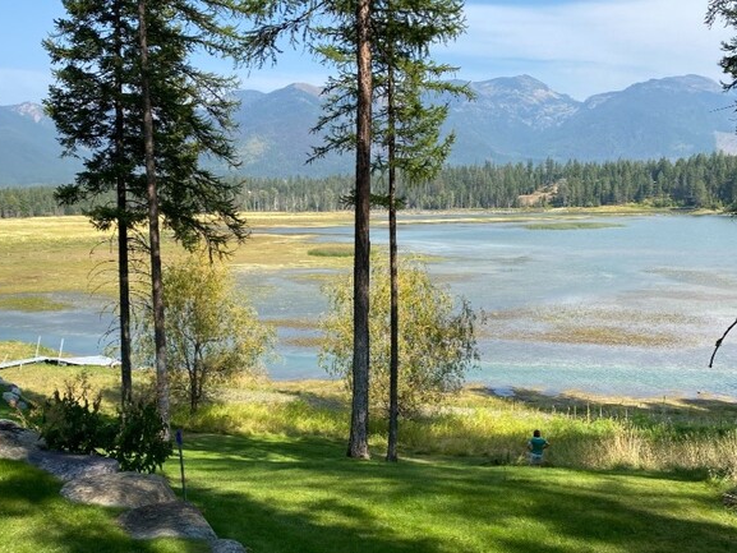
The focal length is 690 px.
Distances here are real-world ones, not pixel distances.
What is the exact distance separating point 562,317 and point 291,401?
95.8ft

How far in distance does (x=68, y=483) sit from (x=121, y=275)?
34.9 feet

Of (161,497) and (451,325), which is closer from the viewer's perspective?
(161,497)

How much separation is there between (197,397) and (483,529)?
20369mm

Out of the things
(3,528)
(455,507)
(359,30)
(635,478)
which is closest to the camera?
(3,528)

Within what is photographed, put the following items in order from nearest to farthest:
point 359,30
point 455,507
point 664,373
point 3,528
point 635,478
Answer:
1. point 3,528
2. point 455,507
3. point 635,478
4. point 359,30
5. point 664,373

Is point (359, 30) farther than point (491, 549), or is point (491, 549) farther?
point (359, 30)

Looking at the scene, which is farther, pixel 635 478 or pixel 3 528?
pixel 635 478

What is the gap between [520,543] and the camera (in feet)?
31.1

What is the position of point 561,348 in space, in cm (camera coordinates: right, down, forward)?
(1284, 476, 4556)

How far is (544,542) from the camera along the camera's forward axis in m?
9.55

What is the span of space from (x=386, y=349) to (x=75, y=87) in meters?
14.5

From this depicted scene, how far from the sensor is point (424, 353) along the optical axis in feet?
89.0

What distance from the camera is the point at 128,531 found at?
28.5 feet

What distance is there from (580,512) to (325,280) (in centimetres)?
6062

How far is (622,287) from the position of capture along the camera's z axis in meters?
66.2

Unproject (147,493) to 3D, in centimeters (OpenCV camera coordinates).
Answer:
(-312, 307, 973)

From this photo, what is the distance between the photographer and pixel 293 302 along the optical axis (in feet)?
196

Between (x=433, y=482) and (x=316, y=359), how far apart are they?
1226 inches

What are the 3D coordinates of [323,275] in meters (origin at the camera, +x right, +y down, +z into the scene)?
(-4.84, -0.14, 74.43)

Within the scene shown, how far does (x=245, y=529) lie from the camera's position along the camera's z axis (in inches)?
378

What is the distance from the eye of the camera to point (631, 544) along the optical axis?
955 centimetres

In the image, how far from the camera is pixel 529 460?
18.4 meters
